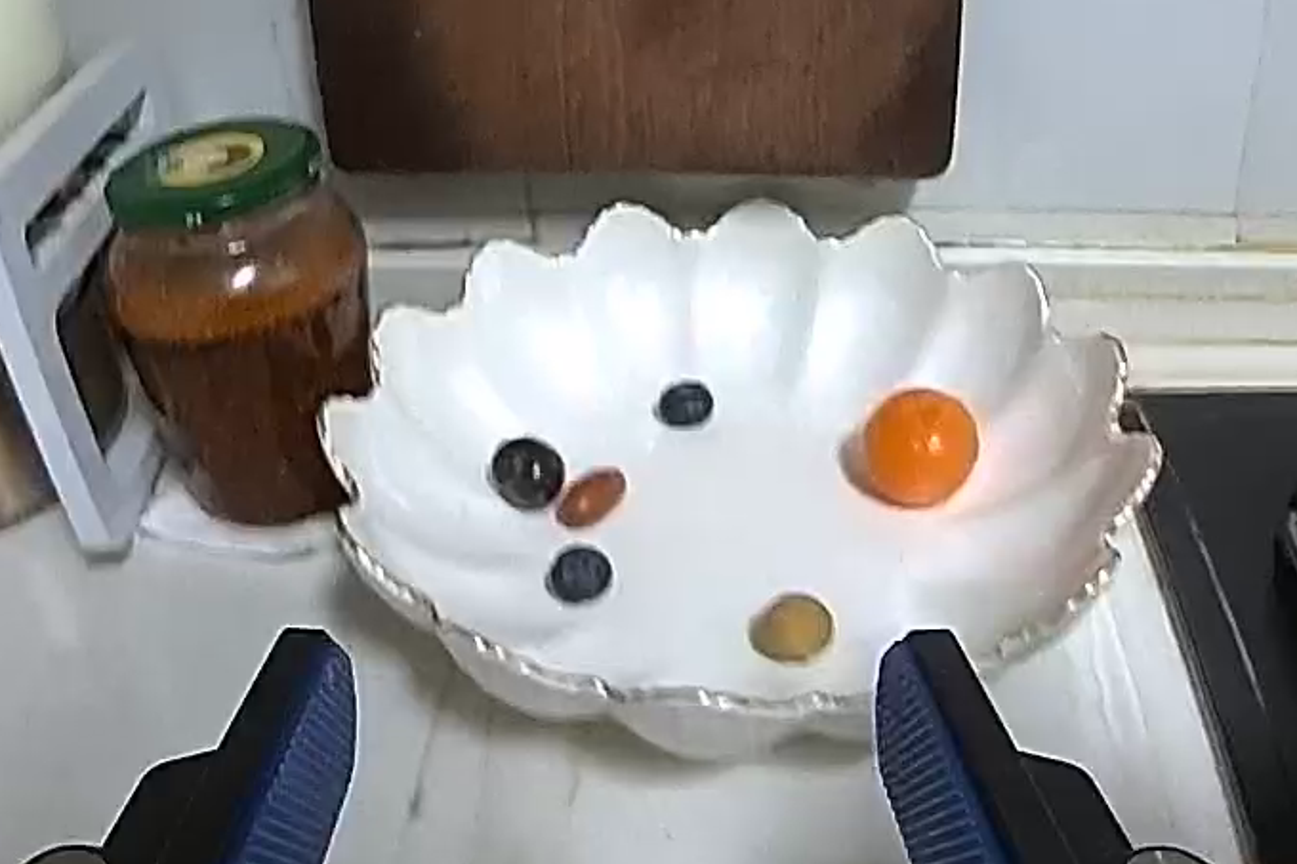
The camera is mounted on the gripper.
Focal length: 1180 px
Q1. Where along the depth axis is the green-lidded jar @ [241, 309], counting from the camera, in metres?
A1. It's about 0.401 m away.

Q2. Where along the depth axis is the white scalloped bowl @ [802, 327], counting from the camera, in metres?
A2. It's about 0.511 m away.

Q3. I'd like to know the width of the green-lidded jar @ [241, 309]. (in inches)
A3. 3.7 in, roughly.

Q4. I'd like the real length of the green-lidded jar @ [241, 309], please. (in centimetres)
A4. 15.8 cm, roughly.

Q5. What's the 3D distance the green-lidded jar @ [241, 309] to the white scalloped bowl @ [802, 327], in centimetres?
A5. About 24.1 cm apart.

